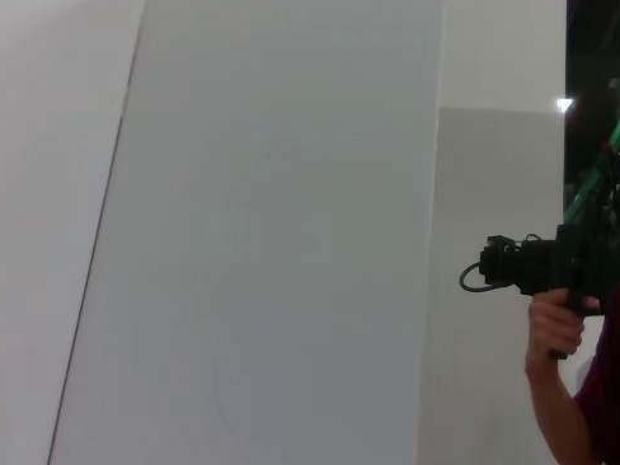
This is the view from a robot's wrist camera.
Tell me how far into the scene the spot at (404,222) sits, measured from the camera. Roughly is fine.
0.92 meters
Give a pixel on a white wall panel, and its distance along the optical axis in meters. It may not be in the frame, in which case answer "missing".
(268,259), 0.90 meters
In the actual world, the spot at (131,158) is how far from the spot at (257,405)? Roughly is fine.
0.34 meters
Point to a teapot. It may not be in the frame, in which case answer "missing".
missing
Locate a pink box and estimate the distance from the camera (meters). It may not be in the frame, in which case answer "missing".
missing
